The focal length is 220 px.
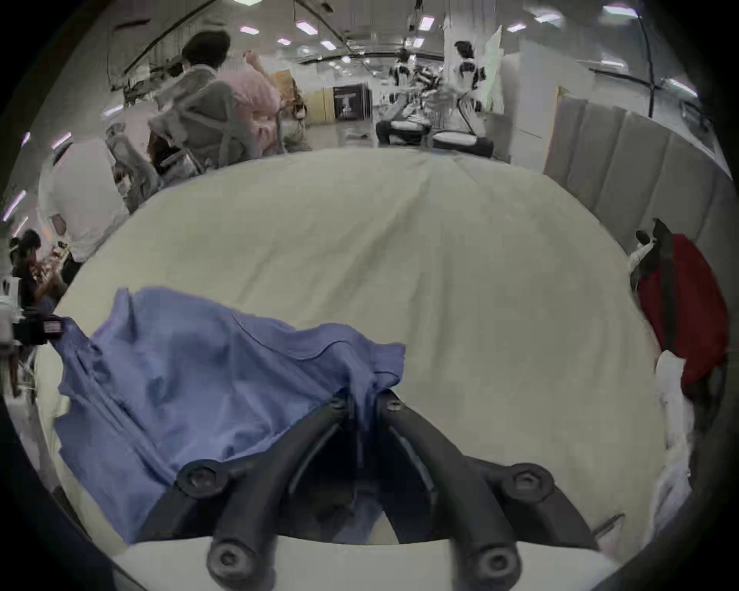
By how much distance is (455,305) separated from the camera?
201 millimetres

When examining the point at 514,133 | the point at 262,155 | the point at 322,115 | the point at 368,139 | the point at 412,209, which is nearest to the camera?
the point at 412,209

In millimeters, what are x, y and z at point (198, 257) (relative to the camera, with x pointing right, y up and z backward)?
(-274, 61, -277)

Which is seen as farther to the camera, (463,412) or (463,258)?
(463,258)

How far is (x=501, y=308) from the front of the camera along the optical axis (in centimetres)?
19.6

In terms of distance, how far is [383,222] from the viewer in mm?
299

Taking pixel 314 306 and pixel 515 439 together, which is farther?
pixel 314 306

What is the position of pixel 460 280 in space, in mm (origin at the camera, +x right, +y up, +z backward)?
(97, 16, -222)

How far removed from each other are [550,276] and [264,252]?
0.381m

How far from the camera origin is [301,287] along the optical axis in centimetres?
22.3

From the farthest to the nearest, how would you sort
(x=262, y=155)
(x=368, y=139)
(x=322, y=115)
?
1. (x=322, y=115)
2. (x=368, y=139)
3. (x=262, y=155)

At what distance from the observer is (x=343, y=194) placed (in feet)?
1.226

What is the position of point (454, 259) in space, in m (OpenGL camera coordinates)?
(0.100, 0.043, -0.244)

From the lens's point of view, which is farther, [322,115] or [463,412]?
[322,115]

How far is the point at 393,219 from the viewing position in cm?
30.4

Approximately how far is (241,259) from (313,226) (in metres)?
0.112

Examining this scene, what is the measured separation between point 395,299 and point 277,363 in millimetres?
121

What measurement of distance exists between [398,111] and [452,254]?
3.436 meters

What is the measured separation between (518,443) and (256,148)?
1343mm

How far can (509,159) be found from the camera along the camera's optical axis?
193.7 centimetres

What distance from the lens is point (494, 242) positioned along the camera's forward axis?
0.267 meters

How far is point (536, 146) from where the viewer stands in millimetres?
1643

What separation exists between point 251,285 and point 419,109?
366.9 centimetres
